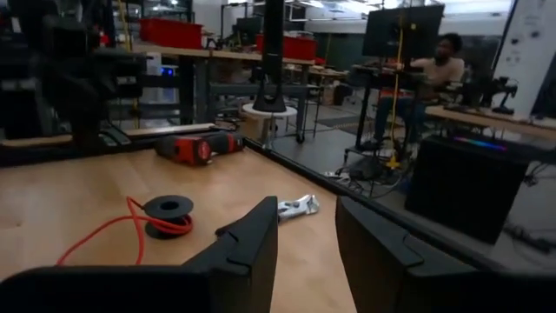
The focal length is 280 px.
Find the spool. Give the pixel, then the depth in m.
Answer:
(169, 209), 0.417 m

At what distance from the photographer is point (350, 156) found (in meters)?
3.119

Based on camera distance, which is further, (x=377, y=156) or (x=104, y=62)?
(x=377, y=156)

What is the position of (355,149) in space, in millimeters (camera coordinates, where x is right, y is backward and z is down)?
(790, -2973, -84)

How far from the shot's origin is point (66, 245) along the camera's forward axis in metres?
0.363

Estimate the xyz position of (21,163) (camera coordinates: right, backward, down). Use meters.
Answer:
(-0.515, -0.557, 0.010)

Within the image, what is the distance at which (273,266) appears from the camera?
87 mm

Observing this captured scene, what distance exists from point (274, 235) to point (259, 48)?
300.6cm

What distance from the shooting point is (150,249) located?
1.218 ft

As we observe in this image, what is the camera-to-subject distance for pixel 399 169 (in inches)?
99.32

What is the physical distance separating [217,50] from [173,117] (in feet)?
2.978

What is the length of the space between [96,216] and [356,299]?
1.507 feet

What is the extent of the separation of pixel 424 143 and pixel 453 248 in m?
1.727

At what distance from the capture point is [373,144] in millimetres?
3000

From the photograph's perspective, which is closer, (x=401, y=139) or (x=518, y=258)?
(x=518, y=258)

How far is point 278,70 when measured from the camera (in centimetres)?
192.3

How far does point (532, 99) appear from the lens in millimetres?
3886

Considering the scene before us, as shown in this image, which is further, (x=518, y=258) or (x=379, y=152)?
(x=379, y=152)
